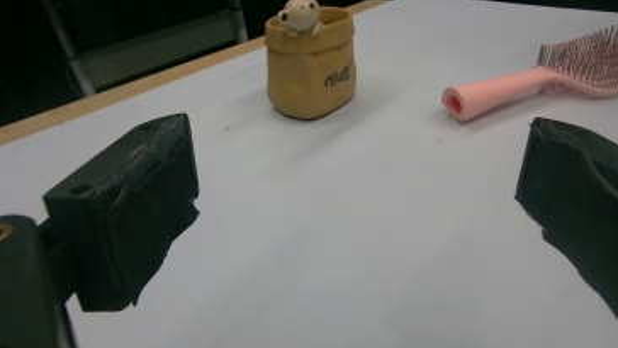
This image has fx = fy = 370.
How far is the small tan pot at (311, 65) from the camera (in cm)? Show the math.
Actual size ≈ 7.4 cm
Edges: (269, 64), (354, 61)
Size in the image = sqrt((354 - 269)^2 + (64 - 61)^2) = 85 px
Depth = focal length * actual size / size in the image = 370 * 7.4 / 85 = 32.2 cm
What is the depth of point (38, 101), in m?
1.399
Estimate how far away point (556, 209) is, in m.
0.081
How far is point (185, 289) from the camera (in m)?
0.191
